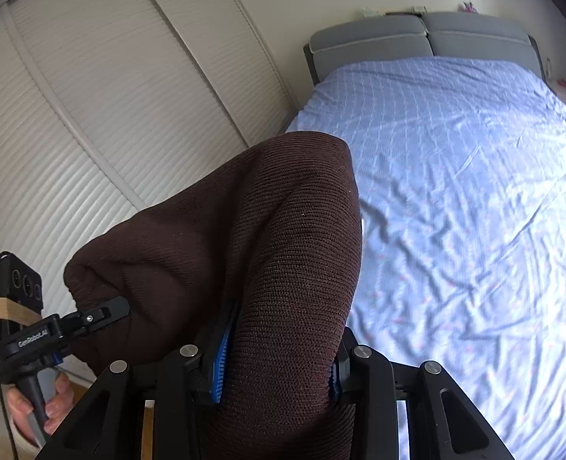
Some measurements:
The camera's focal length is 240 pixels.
1. Between the spot at x=307, y=366 and the spot at x=432, y=222, which is further from where the shot was taken?
The spot at x=432, y=222 is deeper.
2. Let me know how far beyond the spot at x=121, y=91 the spot at x=374, y=87 sits along the viewing direction.
Approximately 20.2 centimetres.
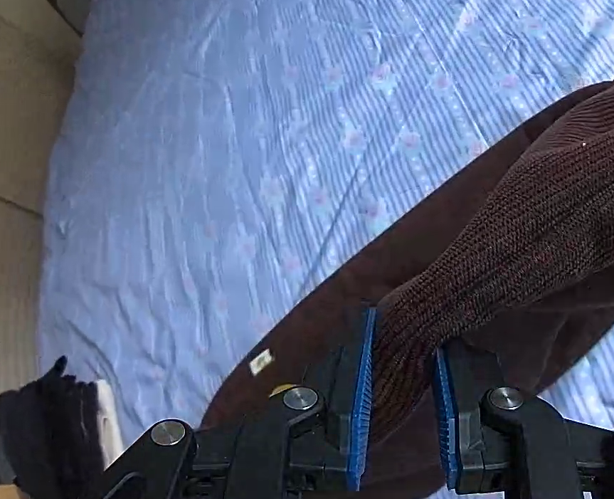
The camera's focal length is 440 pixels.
3. Between the spot at x=590, y=354 and the spot at x=39, y=242, which is further from where the shot was taken?
The spot at x=39, y=242 is deeper.
4. Let me know how far beyond the spot at x=448, y=198 the spot at x=74, y=359 sits along the viewing direction.
Approximately 40.7 centimetres.
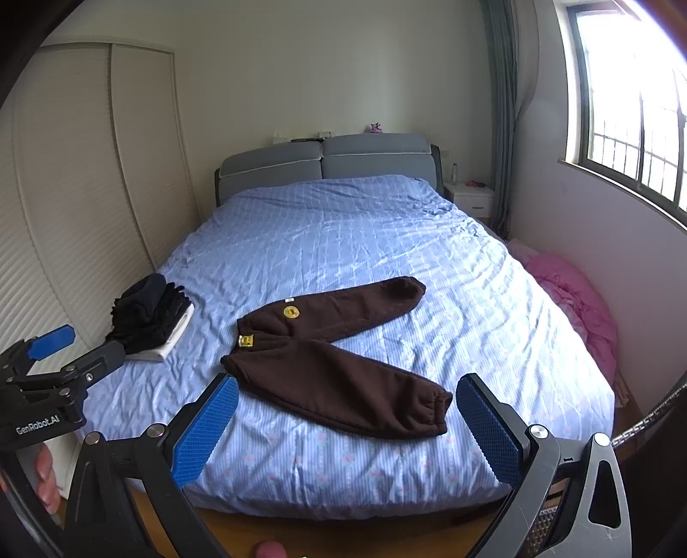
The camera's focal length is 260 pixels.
5. Between the spot at x=493, y=349 and the spot at x=511, y=402, which is further from where the shot was taken?
The spot at x=493, y=349 is deeper.
6. Let me know how far beyond the spot at x=250, y=231 the spot at x=523, y=208 sits along the viewing direction.
Approximately 40.2 centimetres.
